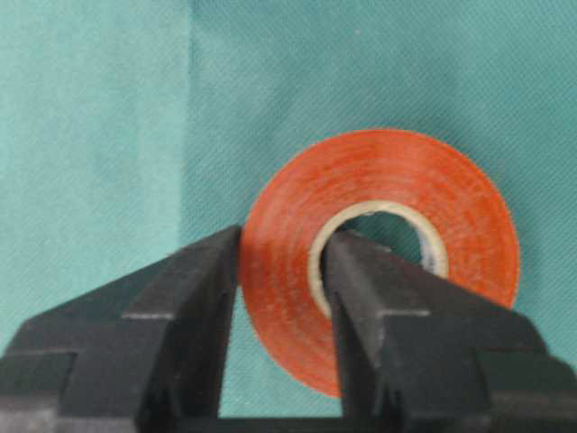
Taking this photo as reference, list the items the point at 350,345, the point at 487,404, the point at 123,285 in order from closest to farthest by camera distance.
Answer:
the point at 487,404 < the point at 123,285 < the point at 350,345

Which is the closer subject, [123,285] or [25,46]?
[123,285]

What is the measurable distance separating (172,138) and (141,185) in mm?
17

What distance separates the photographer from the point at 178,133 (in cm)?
17.2

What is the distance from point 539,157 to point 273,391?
0.353 feet

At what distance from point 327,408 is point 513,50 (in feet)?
0.398

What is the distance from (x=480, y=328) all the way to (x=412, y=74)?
0.104 meters

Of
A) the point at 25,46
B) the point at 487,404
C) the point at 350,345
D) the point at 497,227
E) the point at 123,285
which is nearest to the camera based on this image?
the point at 487,404

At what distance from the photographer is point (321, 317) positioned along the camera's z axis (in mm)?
152

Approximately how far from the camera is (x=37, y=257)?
17.6 centimetres

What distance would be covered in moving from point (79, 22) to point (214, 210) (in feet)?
0.217

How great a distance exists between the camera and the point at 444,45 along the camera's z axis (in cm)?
16.8

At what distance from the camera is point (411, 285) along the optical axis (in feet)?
0.341

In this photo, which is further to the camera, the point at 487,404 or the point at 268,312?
the point at 268,312

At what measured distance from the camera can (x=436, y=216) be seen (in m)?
0.148

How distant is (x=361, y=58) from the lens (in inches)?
6.65

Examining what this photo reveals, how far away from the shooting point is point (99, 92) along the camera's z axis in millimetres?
170

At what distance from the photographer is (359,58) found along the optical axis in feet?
0.554

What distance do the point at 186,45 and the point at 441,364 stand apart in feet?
0.407

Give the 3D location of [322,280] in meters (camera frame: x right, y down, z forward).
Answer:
(0.010, 0.015, 0.155)

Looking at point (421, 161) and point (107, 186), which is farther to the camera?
point (107, 186)

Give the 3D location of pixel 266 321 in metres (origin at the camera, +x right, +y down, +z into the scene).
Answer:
(-0.005, 0.025, 0.152)

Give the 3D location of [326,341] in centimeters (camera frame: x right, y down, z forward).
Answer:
(1.1, 3.1, 15.2)
